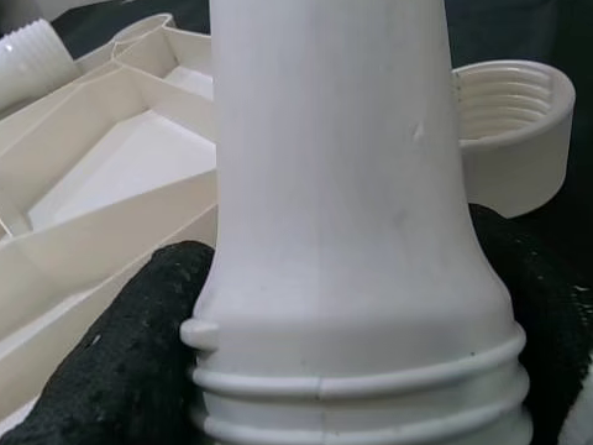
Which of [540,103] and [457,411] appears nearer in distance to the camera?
[457,411]

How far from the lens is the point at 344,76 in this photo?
60 millimetres

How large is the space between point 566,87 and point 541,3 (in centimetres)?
15.5

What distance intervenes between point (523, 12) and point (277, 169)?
293 millimetres

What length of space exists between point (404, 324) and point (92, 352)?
3.8 cm

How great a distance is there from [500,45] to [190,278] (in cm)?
26.1

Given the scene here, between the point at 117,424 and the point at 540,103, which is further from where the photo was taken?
the point at 540,103

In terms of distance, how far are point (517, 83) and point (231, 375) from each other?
0.573 feet

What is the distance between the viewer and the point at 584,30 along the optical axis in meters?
0.26

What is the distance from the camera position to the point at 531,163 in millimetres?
167

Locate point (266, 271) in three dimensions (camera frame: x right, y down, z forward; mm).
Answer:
(-4, 6, 62)

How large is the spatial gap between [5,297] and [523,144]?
0.21 m

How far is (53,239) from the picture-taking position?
0.22 metres

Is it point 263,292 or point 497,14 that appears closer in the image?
point 263,292

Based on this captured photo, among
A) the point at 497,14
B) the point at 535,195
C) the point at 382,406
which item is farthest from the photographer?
the point at 497,14

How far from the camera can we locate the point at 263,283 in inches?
2.43

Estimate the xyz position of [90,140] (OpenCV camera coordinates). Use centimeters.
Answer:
(-13.7, -5.5, 33.9)

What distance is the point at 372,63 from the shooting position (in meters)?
0.06

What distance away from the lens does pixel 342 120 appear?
60 mm

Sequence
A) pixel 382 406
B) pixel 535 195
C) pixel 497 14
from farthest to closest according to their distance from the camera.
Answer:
pixel 497 14
pixel 535 195
pixel 382 406

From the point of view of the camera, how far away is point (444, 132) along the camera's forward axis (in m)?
0.06

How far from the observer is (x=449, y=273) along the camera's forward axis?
60mm

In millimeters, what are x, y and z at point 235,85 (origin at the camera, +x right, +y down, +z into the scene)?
(-8, -18, 66)
